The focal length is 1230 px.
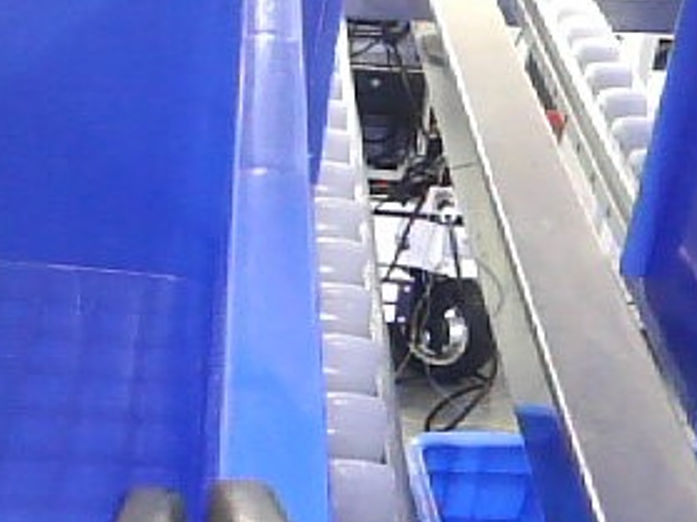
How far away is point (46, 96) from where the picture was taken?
0.435 meters

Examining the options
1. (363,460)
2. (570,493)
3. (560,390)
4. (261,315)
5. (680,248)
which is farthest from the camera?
(680,248)

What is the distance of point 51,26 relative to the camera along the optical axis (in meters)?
0.422

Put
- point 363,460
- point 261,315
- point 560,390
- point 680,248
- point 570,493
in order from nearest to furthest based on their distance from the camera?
point 261,315, point 570,493, point 560,390, point 363,460, point 680,248

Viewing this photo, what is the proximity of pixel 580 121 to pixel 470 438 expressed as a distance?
1.156 ft

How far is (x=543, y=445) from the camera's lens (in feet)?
1.310

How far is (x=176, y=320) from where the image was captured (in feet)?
1.490

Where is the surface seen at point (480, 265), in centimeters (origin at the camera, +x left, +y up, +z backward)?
(-5.3, -0.2, -50.6)

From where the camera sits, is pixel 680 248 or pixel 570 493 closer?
pixel 570 493

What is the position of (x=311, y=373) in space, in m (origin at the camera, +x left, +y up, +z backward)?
(0.006, -0.017, -0.188)

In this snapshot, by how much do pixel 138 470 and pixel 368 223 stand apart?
228 millimetres

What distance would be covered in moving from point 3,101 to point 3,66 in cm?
1.4

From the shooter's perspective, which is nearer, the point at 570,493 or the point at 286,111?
the point at 286,111

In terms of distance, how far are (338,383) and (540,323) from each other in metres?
0.084

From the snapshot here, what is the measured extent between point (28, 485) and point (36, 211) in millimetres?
125

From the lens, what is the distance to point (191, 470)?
389 mm

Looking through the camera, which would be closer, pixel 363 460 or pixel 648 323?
pixel 363 460

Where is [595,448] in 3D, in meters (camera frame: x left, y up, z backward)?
(-0.072, -0.055, -0.375)

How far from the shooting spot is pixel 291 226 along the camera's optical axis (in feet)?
0.748

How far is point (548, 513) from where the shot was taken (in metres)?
0.385

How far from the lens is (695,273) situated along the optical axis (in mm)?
466

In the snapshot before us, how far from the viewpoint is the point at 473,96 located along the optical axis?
60.4cm

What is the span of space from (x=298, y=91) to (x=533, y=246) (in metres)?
0.207
